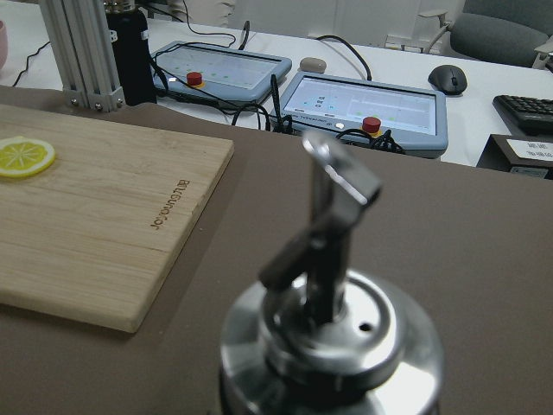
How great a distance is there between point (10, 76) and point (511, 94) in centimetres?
106.2

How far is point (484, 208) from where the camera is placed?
40.1 centimetres

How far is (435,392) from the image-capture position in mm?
157

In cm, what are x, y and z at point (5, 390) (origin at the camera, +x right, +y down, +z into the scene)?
(-16.7, 11.3, 24.3)

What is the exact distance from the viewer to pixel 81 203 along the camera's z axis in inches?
13.84

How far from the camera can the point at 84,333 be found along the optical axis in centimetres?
27.5

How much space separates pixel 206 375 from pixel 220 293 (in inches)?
2.55

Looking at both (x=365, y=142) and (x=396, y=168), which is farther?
(x=365, y=142)

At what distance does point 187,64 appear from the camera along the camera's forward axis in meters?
0.83

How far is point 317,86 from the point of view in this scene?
781mm

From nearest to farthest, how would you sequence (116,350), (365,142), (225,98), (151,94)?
(116,350), (365,142), (151,94), (225,98)

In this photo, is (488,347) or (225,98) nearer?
(488,347)

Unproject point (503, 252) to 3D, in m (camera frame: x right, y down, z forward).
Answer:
(0.201, 0.041, 0.355)

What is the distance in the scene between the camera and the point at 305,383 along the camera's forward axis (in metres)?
0.15

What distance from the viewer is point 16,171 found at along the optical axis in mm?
369

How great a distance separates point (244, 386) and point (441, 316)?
0.20m

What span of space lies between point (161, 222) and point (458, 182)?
1.021 feet

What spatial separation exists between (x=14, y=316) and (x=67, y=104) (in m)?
0.32

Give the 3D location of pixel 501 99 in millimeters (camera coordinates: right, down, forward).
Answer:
(448, -213, 797)

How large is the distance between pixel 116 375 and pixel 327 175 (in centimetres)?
20.3

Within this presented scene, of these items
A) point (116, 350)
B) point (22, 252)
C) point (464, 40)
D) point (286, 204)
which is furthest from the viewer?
point (464, 40)

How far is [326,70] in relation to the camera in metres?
0.92

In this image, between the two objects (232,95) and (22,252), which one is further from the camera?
(232,95)
